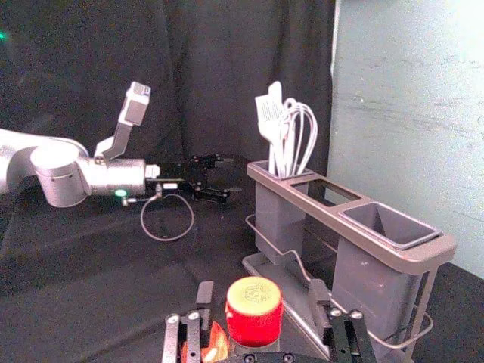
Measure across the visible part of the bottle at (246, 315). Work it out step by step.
Actual size ≈ 2.9 cm
Edge pixels: (226, 317), (282, 313)
Size in pixels = √((282 - 226)² + (317 - 313)²) = 56 px
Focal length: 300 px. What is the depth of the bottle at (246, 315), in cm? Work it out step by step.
Distance from the camera = focal length × actual size / size in pixels = 300 × 2.9 / 56 = 15.5 cm
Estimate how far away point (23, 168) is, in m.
0.422
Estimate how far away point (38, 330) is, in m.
0.347
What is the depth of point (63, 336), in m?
0.339
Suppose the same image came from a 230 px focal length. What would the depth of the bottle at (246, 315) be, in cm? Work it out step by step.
Distance from the camera = focal length × actual size / size in pixels = 230 × 2.9 / 56 = 11.9 cm
